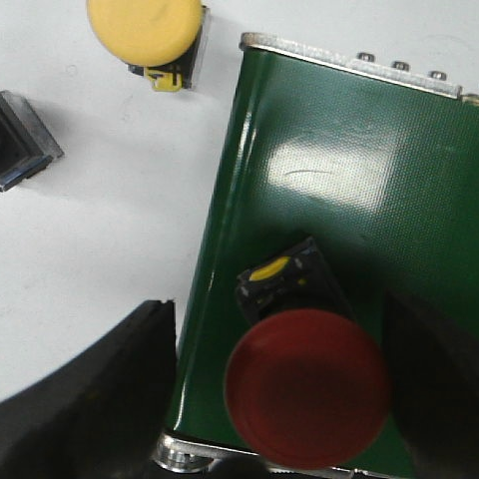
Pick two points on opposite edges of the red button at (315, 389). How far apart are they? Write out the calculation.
Physical size: about 3.8 cm
Opposite edges: (226, 389), (389, 389)
Size in the image = 389 - 226 = 163 px
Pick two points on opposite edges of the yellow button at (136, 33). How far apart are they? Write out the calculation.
Physical size: about 3.4 cm
Opposite edges: (96, 33), (197, 33)
Size in the image = 197 - 96 = 101 px
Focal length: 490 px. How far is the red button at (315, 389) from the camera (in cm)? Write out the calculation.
Distance from the camera = focal length * physical size / size in the image = 490 * 3.8 / 163 = 11.4 cm
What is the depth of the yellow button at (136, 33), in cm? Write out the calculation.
Distance from the camera = focal length * physical size / size in the image = 490 * 3.4 / 101 = 16.5 cm
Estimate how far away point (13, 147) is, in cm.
20.5
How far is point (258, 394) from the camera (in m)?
0.11
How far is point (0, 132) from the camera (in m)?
0.20
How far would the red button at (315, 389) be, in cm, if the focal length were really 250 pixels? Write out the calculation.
Distance from the camera = focal length * physical size / size in the image = 250 * 3.8 / 163 = 5.8 cm
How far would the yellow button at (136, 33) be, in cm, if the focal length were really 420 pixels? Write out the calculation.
Distance from the camera = focal length * physical size / size in the image = 420 * 3.4 / 101 = 14.1 cm
